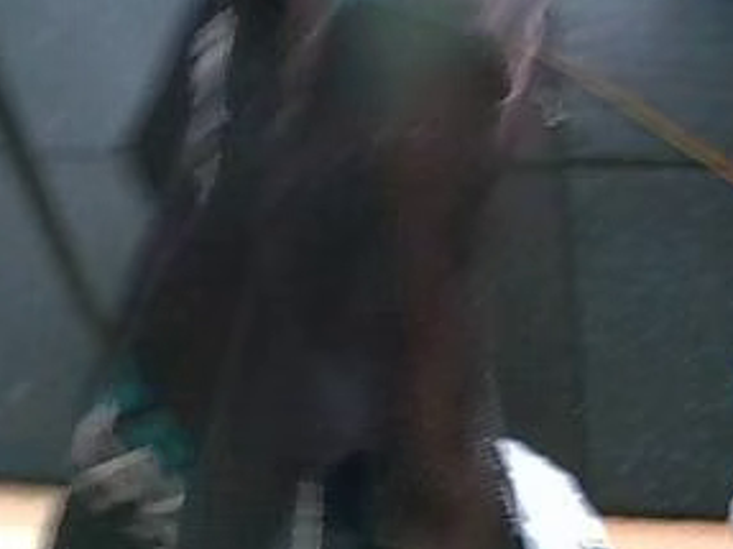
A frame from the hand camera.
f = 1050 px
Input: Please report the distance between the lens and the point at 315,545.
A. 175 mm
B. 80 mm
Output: B.
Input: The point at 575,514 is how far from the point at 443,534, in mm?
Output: 12 mm.
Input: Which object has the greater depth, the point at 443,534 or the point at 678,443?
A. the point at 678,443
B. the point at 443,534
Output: A.
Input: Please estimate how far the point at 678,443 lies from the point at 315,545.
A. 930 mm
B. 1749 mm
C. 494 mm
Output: A.
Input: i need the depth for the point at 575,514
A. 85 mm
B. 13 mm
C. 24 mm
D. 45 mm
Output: A.
